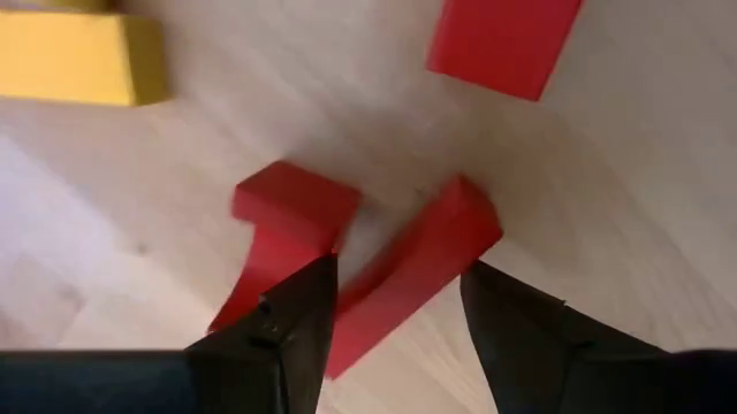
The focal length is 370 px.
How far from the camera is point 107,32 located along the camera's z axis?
10.2 cm

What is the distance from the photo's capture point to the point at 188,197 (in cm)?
13.5

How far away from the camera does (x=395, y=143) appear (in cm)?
11.3

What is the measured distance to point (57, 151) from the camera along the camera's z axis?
5.44 inches

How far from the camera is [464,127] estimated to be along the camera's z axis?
0.107 metres

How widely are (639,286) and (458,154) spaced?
7.0 centimetres

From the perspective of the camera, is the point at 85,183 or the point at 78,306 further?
the point at 78,306

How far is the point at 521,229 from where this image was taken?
0.378 ft

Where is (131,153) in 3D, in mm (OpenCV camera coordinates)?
(-86, -20, 132)

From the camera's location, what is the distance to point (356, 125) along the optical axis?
11.3 cm

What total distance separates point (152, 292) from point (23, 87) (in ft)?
0.279

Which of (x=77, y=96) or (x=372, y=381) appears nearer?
(x=77, y=96)

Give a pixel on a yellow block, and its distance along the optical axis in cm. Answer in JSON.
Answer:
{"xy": [75, 58], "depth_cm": 10.5}

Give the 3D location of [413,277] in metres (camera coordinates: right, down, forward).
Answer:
(0.011, 0.018, 0.101)

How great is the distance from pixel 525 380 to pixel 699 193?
7.6 centimetres

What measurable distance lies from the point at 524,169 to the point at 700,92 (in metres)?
0.045

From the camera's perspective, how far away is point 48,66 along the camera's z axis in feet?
0.354

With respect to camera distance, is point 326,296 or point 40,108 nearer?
point 326,296
